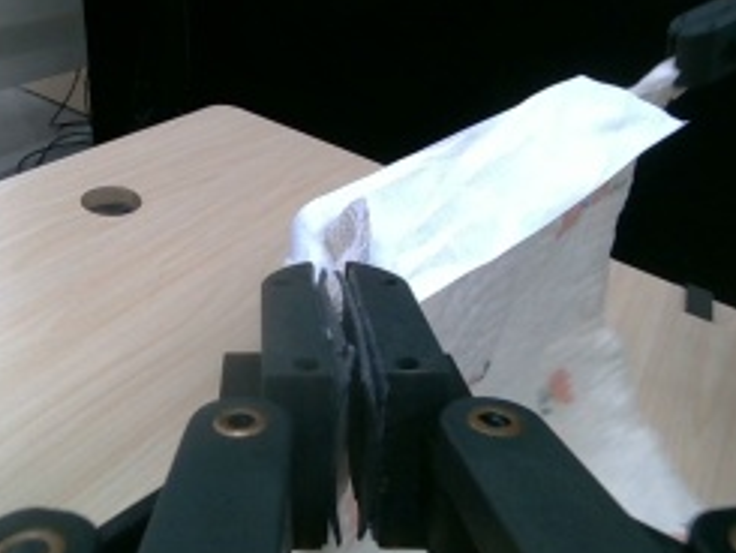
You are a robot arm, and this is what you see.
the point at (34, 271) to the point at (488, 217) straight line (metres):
0.359
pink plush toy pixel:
No pink plush toy in this image.
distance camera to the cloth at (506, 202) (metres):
0.179
